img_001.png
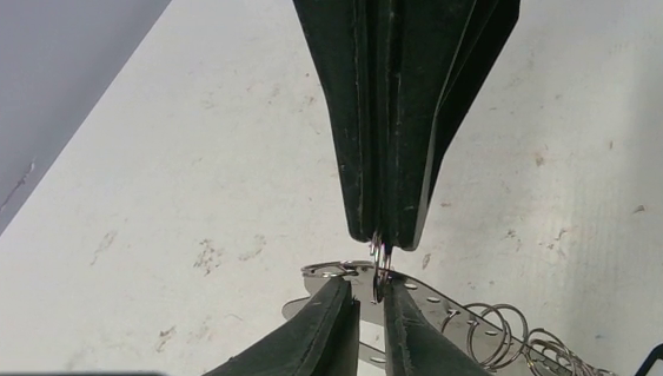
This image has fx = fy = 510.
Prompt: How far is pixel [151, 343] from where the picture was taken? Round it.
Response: 39 centimetres

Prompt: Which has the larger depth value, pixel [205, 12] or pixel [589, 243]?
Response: pixel [205, 12]

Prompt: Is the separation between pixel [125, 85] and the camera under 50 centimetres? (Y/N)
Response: N

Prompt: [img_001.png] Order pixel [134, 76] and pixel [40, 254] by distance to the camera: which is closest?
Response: pixel [40, 254]

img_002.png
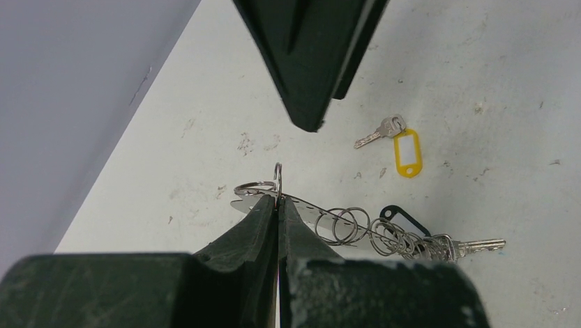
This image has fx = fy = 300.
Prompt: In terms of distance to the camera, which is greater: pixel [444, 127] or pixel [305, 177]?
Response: pixel [305, 177]

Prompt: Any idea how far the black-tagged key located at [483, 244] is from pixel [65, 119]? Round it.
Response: 69 centimetres

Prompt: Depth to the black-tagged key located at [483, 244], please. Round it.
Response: 22 centimetres

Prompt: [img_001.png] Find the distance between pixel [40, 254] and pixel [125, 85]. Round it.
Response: 26 centimetres

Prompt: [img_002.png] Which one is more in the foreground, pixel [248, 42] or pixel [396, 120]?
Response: pixel [396, 120]

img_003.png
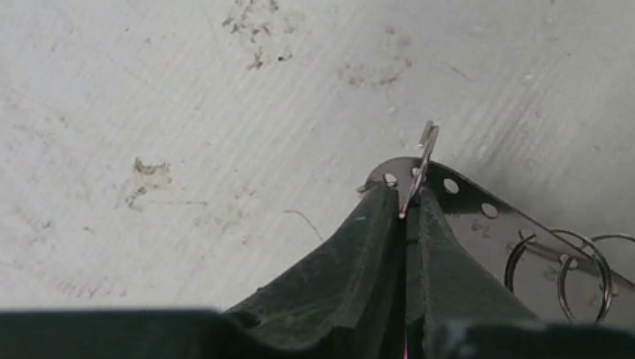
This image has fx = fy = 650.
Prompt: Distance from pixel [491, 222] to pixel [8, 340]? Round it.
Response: 16 centimetres

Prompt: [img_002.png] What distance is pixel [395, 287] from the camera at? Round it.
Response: 3 centimetres

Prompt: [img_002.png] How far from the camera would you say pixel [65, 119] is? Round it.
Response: 57 centimetres

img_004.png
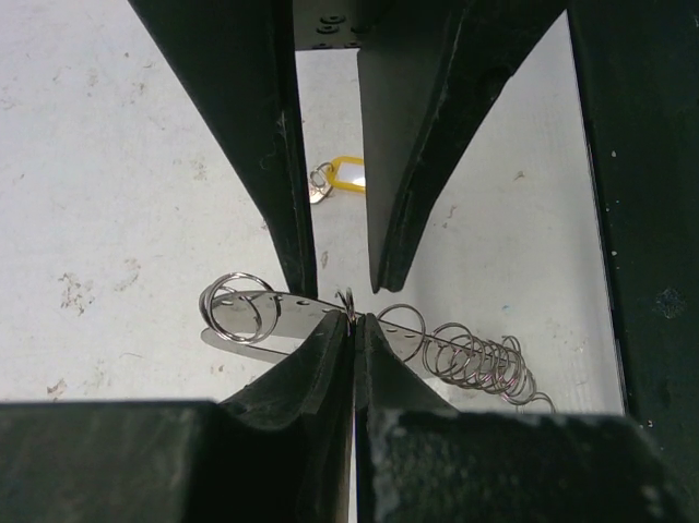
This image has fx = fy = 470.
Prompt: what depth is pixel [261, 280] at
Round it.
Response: 30 centimetres

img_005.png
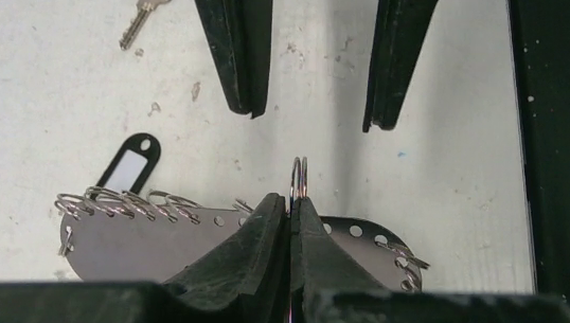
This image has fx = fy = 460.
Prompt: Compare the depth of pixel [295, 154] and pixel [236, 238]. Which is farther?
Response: pixel [295, 154]

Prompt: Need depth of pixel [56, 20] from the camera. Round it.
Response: 28 centimetres

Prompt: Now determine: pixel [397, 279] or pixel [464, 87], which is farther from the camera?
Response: pixel [464, 87]

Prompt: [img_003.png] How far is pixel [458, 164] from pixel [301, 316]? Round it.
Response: 13 centimetres

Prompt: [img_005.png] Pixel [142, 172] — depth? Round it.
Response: 23 centimetres

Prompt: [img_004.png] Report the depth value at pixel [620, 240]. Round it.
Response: 24 centimetres

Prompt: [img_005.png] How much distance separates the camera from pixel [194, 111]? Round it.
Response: 24 centimetres

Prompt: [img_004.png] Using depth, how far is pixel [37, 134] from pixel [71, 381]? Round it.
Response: 22 centimetres

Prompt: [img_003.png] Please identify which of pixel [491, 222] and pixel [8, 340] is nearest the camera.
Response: pixel [8, 340]

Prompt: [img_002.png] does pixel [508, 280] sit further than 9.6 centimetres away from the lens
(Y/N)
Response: Y

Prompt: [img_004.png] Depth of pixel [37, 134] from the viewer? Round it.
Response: 40 centimetres

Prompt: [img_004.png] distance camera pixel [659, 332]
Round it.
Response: 22 centimetres

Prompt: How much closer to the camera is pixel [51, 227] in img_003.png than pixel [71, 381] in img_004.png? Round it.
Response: 7 centimetres

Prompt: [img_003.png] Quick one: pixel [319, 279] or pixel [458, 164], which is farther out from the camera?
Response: pixel [458, 164]

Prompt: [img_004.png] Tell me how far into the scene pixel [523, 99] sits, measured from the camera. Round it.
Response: 28 centimetres

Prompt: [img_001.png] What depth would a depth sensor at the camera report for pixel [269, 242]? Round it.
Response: 39 centimetres

